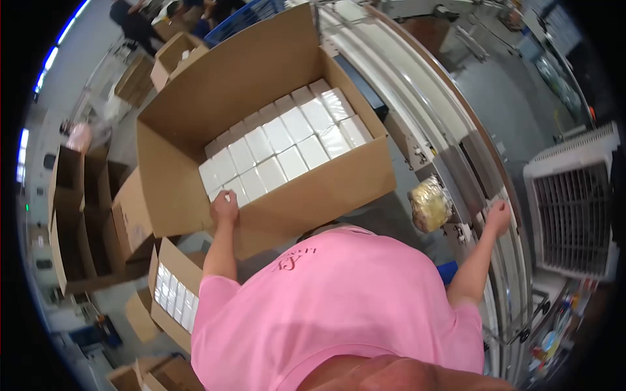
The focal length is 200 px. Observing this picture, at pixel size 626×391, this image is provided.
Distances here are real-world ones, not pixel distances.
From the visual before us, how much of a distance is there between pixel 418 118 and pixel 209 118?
2.205ft

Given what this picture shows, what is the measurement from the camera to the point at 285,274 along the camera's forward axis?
9.22 inches

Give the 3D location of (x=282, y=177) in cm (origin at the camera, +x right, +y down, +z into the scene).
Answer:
(-11.9, -5.6, 60.8)

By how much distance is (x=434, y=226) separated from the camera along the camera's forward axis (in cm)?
47.7

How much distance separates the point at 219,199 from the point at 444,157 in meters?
0.638

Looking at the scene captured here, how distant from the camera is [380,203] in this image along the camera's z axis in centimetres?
108.8

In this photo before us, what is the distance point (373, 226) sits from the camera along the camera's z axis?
1.100 metres

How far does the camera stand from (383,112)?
571 millimetres

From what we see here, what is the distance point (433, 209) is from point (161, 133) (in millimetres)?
874

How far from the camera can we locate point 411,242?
1.097m

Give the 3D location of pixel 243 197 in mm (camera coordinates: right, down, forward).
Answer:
(-247, 6, 601)

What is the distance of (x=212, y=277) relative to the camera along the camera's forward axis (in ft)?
0.978

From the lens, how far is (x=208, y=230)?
1.826 feet

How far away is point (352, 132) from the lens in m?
0.607

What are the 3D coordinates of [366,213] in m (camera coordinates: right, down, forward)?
(0.254, 0.099, 1.124)

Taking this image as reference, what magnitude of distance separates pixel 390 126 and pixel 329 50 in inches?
14.86
